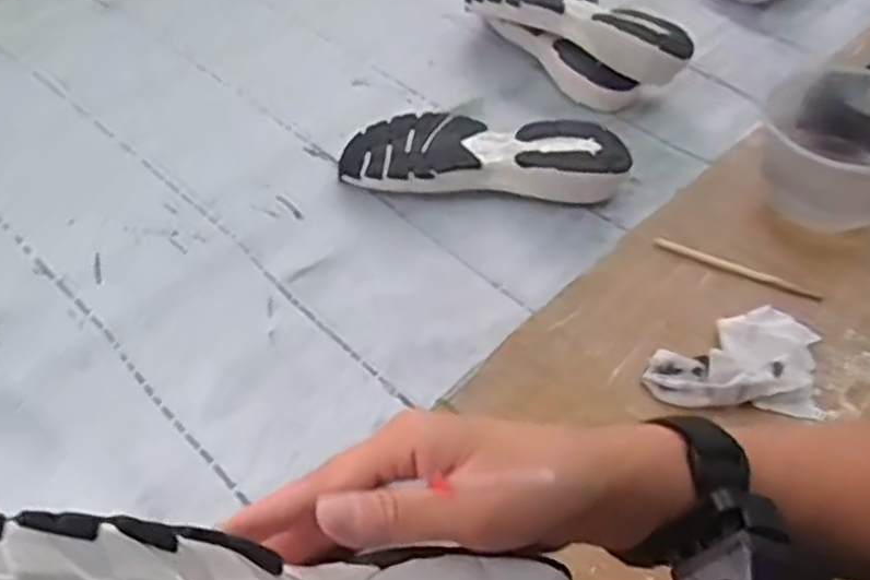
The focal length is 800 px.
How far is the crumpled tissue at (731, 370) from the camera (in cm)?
55.2
